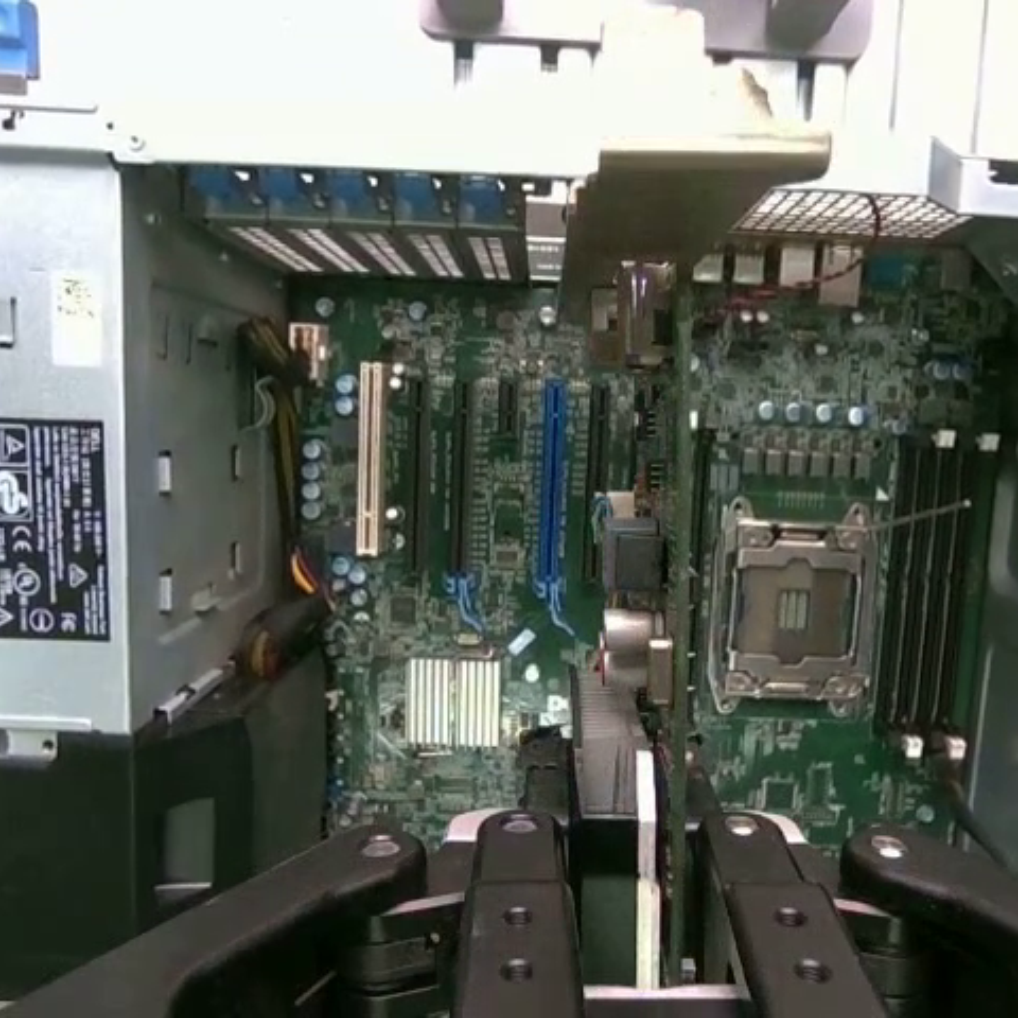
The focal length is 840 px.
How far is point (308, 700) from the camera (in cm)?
34.6
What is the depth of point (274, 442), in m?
0.36
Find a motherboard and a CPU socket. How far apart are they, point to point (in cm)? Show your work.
Motherboard: at (488, 457), depth ≈ 38.1 cm
CPU socket: at (790, 630), depth ≈ 39.0 cm
Gap across the image ≈ 16.1 cm
Depth gap = 39.0 − 38.1 = 0.9 cm
Distance = √(gap across the image² + depth gap²) = √(16.1² + 0.9²) = 16.1 cm
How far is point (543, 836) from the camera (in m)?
0.10
